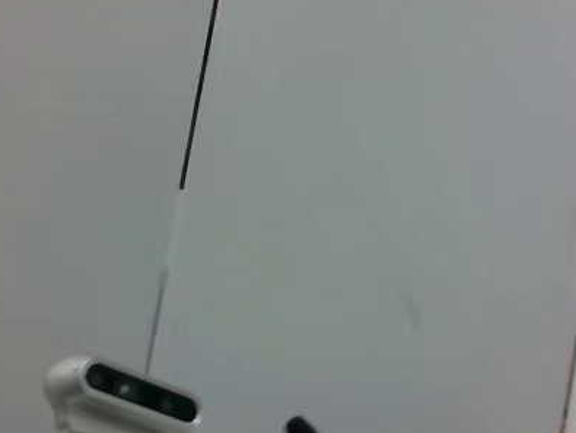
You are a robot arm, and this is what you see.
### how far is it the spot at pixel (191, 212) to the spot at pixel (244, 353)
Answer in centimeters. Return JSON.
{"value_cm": 13.3}

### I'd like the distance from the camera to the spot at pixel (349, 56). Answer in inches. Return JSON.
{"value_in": 31.5}

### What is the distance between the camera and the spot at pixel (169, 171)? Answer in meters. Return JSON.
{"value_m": 0.769}

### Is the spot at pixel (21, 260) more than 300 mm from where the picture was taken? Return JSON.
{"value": true}

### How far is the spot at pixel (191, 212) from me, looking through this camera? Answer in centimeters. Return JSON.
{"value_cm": 77.0}

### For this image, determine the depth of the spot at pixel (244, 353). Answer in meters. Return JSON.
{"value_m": 0.771}

